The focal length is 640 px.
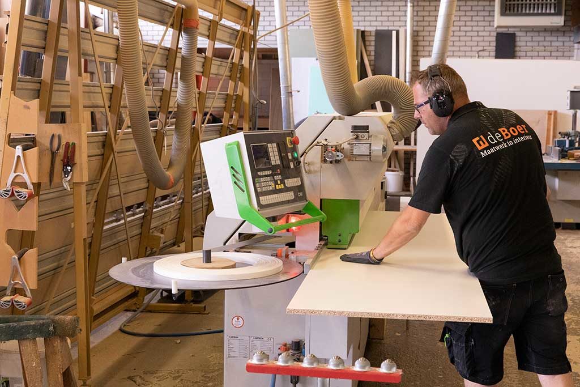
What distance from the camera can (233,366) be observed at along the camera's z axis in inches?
106

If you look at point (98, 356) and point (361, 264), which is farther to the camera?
point (98, 356)

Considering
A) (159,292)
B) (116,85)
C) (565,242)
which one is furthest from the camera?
(565,242)

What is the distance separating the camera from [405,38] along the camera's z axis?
32.6 ft

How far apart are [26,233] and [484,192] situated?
2.05 m

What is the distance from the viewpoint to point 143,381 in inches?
131

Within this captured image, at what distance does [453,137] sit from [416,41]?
8317mm

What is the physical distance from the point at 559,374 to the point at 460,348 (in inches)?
14.1

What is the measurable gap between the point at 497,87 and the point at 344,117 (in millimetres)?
6446

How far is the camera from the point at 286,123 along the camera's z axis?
194 inches

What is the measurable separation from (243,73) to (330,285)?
13.3 feet

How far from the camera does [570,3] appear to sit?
31.1 ft

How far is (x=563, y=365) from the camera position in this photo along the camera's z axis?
2248mm

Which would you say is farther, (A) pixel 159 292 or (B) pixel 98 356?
(A) pixel 159 292

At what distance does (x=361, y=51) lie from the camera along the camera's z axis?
32.3ft

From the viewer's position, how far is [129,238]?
4.14m

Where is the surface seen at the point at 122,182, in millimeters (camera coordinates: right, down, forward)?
(-1055, -71, 4027)

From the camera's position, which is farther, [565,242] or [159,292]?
[565,242]

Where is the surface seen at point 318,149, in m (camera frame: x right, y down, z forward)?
(0.12, -0.18, 2.65)

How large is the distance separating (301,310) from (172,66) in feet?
9.09

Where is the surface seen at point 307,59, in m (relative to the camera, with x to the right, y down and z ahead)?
(0.26, -1.98, 9.48)

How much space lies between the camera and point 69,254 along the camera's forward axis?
11.0 ft

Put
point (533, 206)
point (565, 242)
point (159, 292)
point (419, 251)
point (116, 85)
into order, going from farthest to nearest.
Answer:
1. point (565, 242)
2. point (159, 292)
3. point (116, 85)
4. point (419, 251)
5. point (533, 206)
